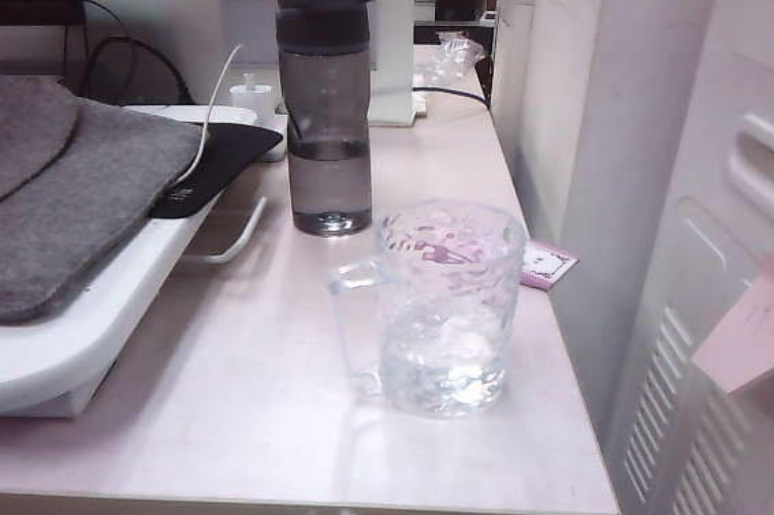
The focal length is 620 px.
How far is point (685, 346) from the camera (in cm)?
45.0
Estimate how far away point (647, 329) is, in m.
0.52
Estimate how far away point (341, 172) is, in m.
0.51
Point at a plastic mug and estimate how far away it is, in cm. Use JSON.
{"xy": [450, 306], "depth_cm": 30.0}
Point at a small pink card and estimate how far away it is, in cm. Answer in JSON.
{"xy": [547, 265], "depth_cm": 47.4}
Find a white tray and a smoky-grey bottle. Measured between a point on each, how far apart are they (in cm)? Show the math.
White tray: at (56, 347), depth ≈ 29.8 cm
Smoky-grey bottle: at (328, 101), depth ≈ 47.7 cm
Gap in the image plane ≈ 20.8 cm
Depth gap = 47.7 - 29.8 = 17.9 cm
Distance = sqrt(gap in the image plane^2 + depth gap^2) = sqrt(20.8^2 + 17.9^2) = 27.4 cm
